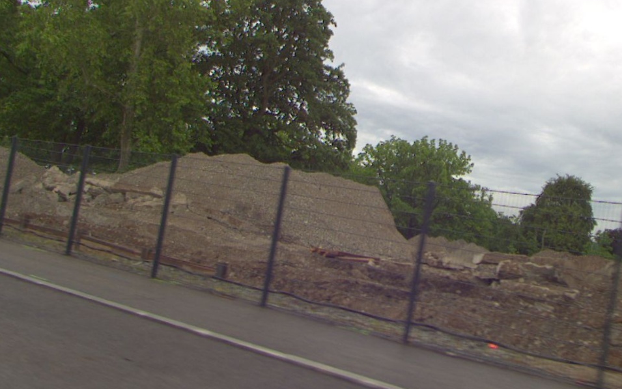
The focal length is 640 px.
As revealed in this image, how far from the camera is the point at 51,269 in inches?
425

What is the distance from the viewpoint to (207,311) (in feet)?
29.1

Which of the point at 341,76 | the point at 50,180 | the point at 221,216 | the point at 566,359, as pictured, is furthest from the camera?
the point at 341,76

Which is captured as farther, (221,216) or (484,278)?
(221,216)

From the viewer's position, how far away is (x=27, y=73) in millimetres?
59719

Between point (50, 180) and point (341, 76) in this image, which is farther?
point (341, 76)

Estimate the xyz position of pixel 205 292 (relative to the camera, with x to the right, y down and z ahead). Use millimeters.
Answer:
(-1672, 1527, 10603)

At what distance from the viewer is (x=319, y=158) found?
178 feet

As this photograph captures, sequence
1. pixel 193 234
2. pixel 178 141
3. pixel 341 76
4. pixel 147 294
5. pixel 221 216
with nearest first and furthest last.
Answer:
pixel 147 294, pixel 193 234, pixel 221 216, pixel 178 141, pixel 341 76

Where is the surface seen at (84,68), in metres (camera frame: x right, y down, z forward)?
(-15.37, -8.32, 46.81)

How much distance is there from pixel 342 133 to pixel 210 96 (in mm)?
11856

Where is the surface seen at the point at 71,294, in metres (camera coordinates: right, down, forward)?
(-3.08, 1.27, 8.78)

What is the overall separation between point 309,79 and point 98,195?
23515 millimetres

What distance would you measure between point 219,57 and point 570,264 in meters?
46.7

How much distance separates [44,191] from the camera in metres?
36.6

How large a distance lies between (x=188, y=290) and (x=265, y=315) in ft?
6.21

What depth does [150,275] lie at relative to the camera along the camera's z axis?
11.4 m

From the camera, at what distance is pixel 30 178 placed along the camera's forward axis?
124ft

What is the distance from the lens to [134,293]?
377 inches

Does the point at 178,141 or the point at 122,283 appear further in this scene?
the point at 178,141

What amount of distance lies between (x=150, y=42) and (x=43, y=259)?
126 feet

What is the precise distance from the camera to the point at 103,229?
1010 inches

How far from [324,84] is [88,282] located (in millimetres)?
45046
